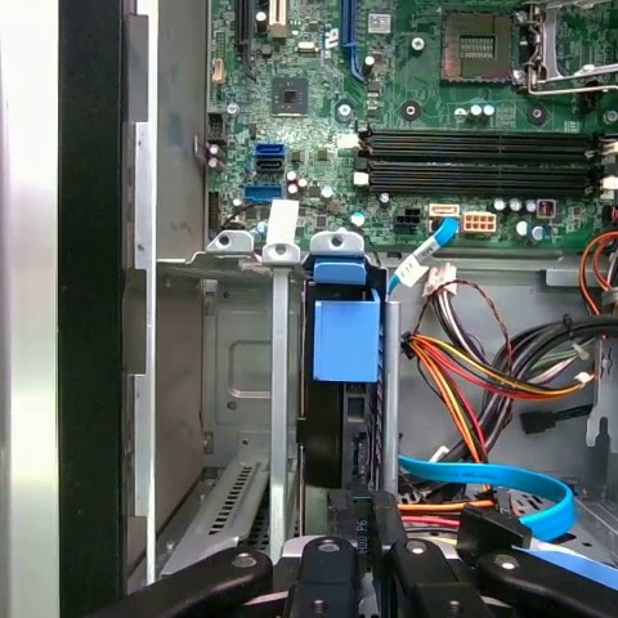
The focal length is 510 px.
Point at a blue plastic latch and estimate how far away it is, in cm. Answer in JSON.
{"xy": [348, 325], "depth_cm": 16.4}
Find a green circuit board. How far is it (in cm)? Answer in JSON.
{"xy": [280, 90], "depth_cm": 29.9}
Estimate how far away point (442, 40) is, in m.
0.298
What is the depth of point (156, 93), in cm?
15.4
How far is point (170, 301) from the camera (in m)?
0.248
